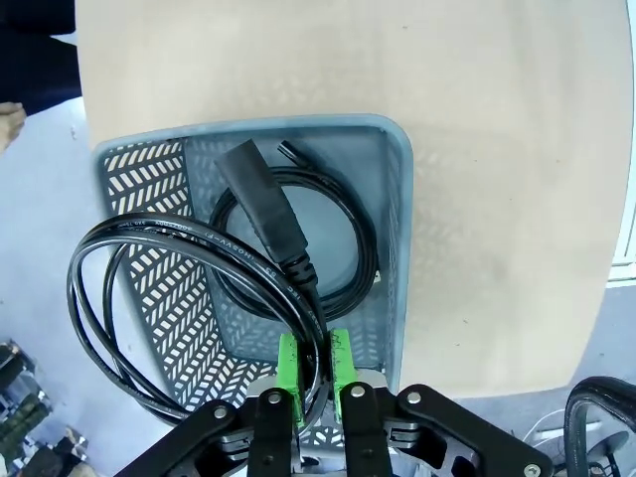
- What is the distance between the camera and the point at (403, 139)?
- Estimated at 7.1 inches.
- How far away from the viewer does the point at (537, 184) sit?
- The depth is 11.6 inches.
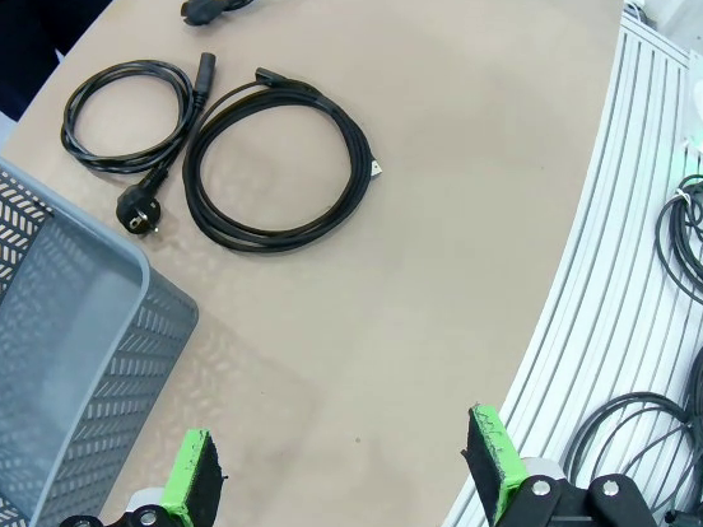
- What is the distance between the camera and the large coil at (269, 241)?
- Estimated at 14.9 inches.
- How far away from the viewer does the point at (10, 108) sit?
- The depth is 28.3 inches.
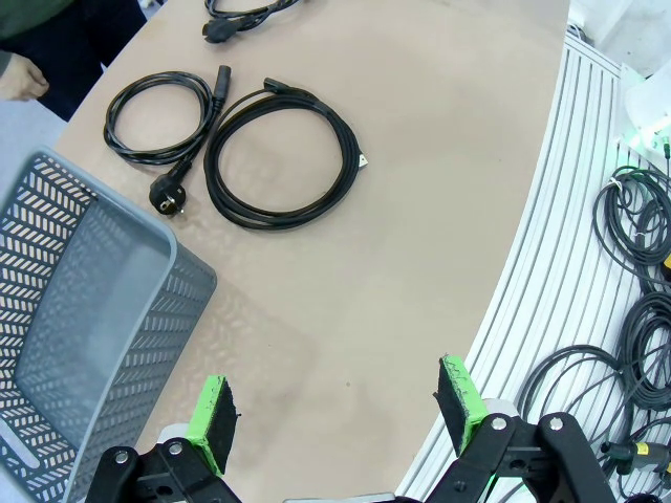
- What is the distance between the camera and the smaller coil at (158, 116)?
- Estimated at 16.1 inches.
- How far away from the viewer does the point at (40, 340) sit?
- The depth is 14.1 inches.
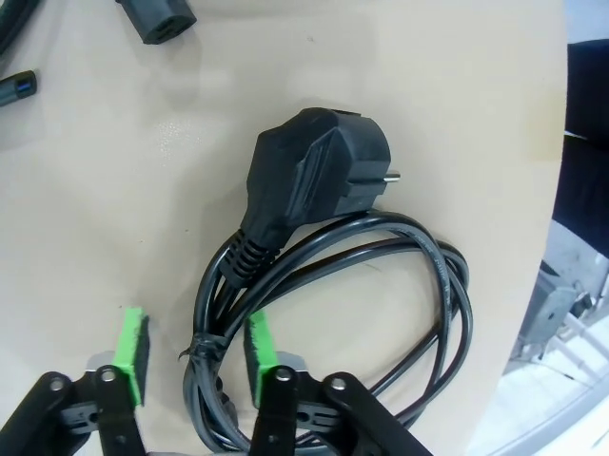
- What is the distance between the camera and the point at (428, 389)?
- Estimated at 6.3 inches.
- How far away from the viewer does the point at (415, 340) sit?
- The depth is 6.2 inches.
